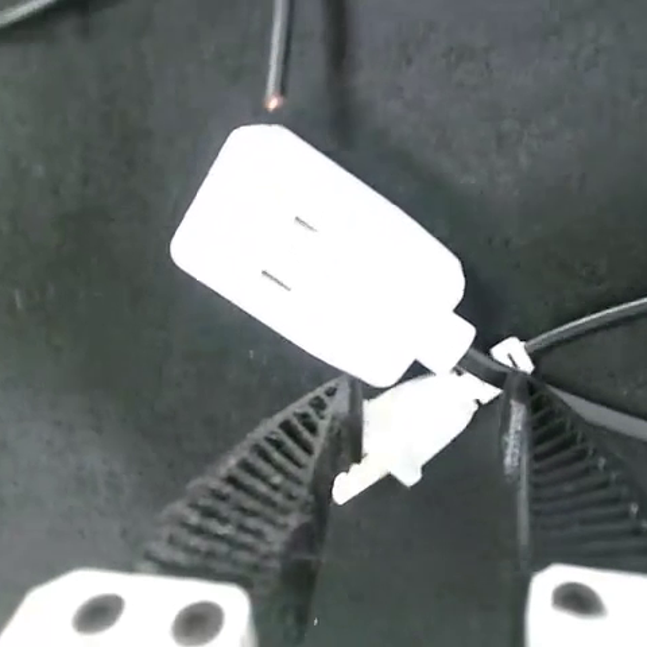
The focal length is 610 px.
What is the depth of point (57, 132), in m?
0.127
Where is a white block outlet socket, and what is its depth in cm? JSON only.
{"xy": [320, 276], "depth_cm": 11.3}
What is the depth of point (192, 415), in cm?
14.6
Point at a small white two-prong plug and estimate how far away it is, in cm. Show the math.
Location: (401, 432)
Endpoints: (368, 401), (431, 458)
Apparent size = √((431 − 368)² + (458 − 401)²) = 85 px
True size ≈ 1.8 cm
Distance = focal length × true size ÷ apparent size = 610 × 1.8 ÷ 85 = 12.9 cm
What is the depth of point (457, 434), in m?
0.133
